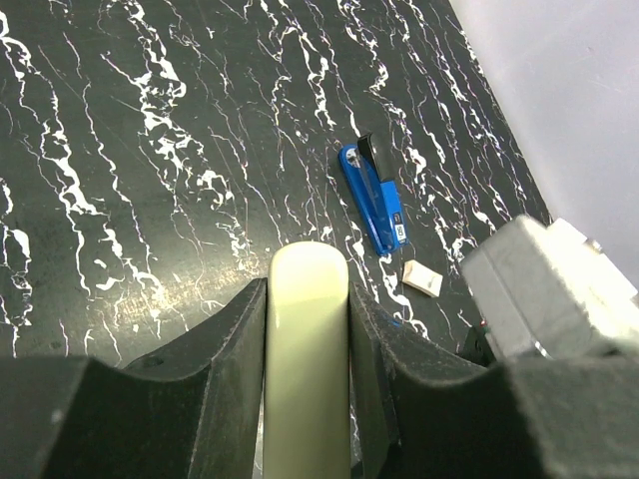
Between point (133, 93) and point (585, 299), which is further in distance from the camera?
point (133, 93)

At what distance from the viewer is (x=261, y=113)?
0.484 metres

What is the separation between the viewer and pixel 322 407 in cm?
11.9

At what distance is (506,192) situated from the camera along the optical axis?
2.174 ft

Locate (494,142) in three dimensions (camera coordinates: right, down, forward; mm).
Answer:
(322, -177, 685)

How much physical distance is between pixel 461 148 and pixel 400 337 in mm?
621

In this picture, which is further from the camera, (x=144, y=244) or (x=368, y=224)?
(x=368, y=224)

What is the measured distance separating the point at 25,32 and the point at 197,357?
1.536 ft

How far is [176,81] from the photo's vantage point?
44.5 centimetres

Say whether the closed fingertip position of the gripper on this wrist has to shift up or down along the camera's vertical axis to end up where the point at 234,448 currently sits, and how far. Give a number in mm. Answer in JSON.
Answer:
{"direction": "down", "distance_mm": 26}

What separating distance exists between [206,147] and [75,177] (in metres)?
0.135

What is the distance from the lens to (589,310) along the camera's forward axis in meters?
0.083

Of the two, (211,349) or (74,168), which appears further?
(74,168)

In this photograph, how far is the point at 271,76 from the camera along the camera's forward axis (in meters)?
0.506

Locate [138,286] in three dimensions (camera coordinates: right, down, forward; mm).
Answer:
(-165, 42, 370)

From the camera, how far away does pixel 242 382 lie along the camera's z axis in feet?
0.297

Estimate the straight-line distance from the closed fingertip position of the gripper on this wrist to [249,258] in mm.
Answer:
285

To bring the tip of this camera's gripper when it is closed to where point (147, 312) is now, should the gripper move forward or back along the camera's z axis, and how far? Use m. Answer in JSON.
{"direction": "forward", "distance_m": 0.218}

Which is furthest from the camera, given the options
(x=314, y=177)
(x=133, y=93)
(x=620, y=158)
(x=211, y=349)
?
(x=620, y=158)

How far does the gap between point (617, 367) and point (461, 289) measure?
0.555 metres

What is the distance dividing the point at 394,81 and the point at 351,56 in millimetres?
80

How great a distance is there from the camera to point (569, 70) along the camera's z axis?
64.5 centimetres

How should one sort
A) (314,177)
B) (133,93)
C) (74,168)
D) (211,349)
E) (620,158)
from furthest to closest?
(620,158)
(314,177)
(133,93)
(74,168)
(211,349)

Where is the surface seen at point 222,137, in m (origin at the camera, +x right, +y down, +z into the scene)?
(-0.104, -0.122, 0.451)

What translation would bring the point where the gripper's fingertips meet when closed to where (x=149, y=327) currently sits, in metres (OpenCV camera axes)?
(-0.151, 0.062, 0.215)

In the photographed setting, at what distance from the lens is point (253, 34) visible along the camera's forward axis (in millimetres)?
511

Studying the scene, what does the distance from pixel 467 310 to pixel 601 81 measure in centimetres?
43.0
